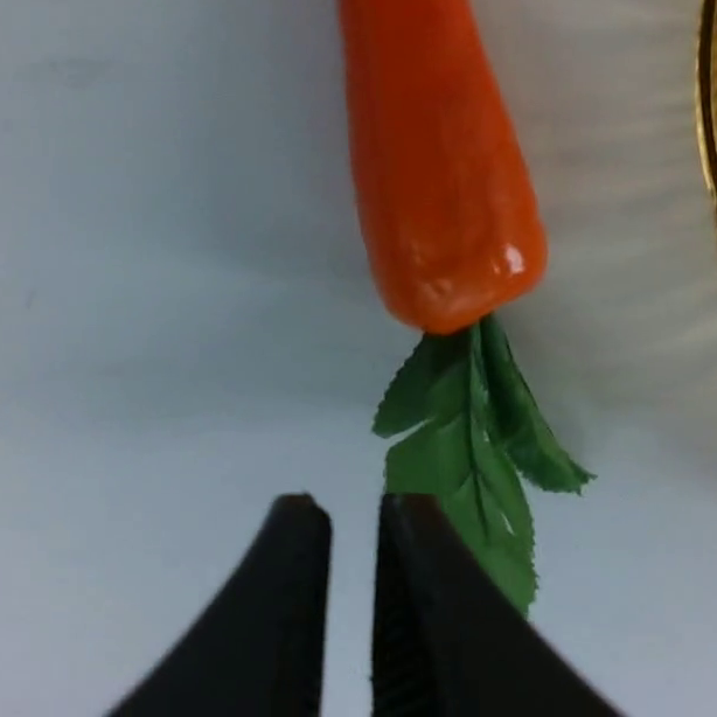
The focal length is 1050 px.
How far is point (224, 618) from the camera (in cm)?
8.7
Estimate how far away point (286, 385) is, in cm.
27.2
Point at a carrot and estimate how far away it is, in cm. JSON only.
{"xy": [451, 224], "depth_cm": 22.1}
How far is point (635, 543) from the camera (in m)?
0.287
